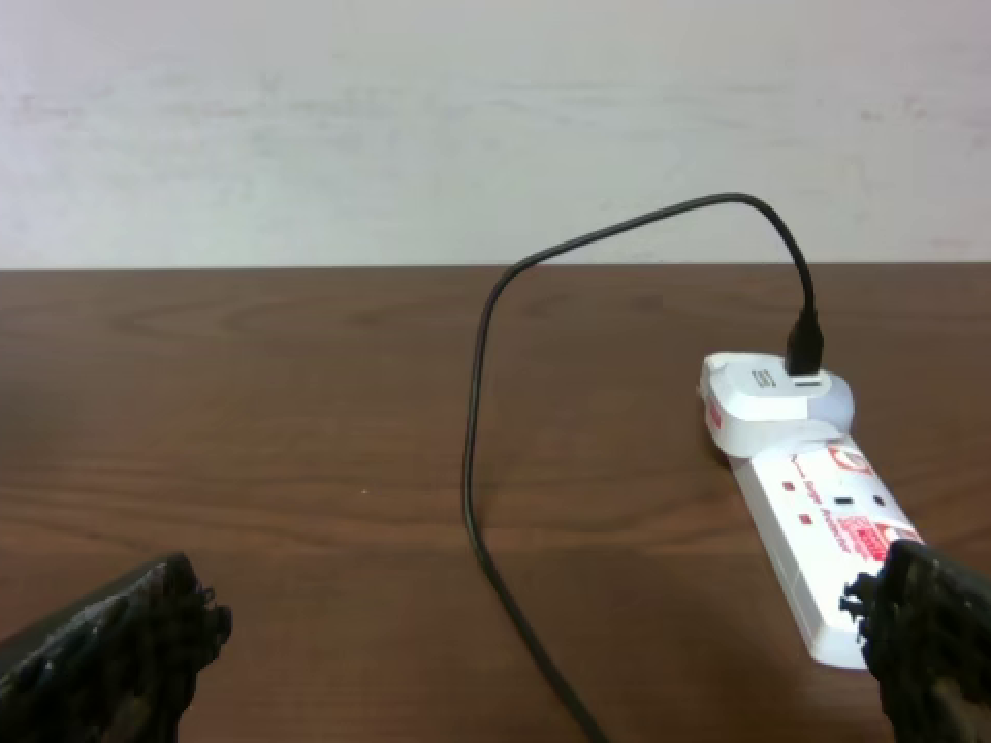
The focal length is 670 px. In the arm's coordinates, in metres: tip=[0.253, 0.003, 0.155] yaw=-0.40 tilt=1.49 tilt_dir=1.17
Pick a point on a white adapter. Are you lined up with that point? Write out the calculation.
White adapter: at (830, 519)
Going straight down, the gripper lands: below the image
Error right in the image ≈ 0.131 m
Error up in the image ≈ 0.162 m
Image right, in the arm's axes = (cos(yaw), sin(yaw)) = (cos(-0.40), sin(-0.40)) = (0.921, -0.389)
Image up, in the arm's axes = (-sin(yaw), cos(yaw)) = (0.389, 0.921)
Move = error right × image right + error up × image up = 0.131 × (0.921, -0.389) + 0.162 × (0.389, 0.921) = (0.184, 0.098) m
Target = tip + move = (0.253, 0.003) + (0.184, 0.098) = (0.437, 0.101) m
Length of the move = √(0.184² + 0.098²) = 0.208 m
Lined up (within 0.02 m)? 0.208 ≥ 0.02, so no
